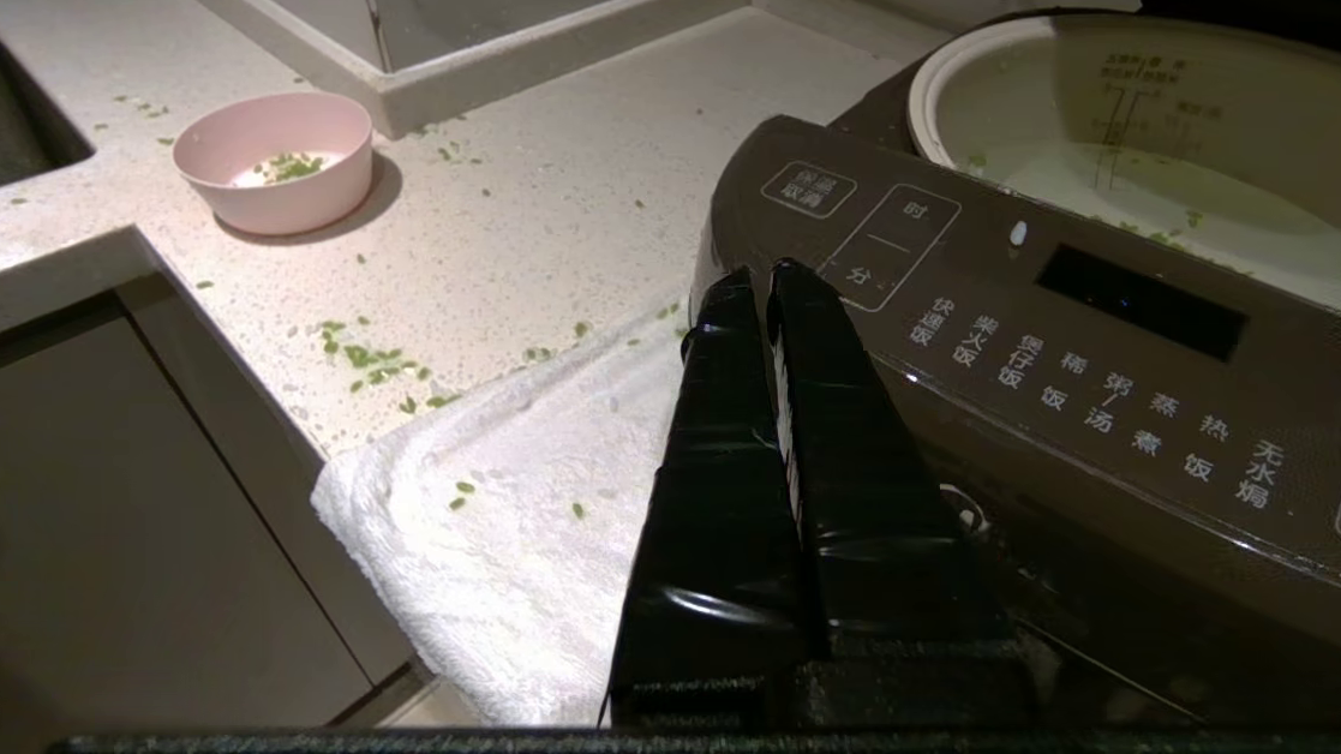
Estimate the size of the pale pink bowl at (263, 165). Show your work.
Physical size ≈ 11.9 cm
Edge pixels: (182, 175), (371, 154)
Size in the image = √((371 - 182)² + (175 - 154)²) = 190 px
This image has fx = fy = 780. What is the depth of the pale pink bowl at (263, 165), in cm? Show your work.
Depth = focal length · physical size / size in the image = 780 · 11.9 / 190 = 48.9 cm
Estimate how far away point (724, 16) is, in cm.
77.0
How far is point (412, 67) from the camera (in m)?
0.575
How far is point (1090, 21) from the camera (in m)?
0.365
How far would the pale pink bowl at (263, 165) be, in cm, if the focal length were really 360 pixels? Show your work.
Depth = focal length · physical size / size in the image = 360 · 11.9 / 190 = 22.5 cm
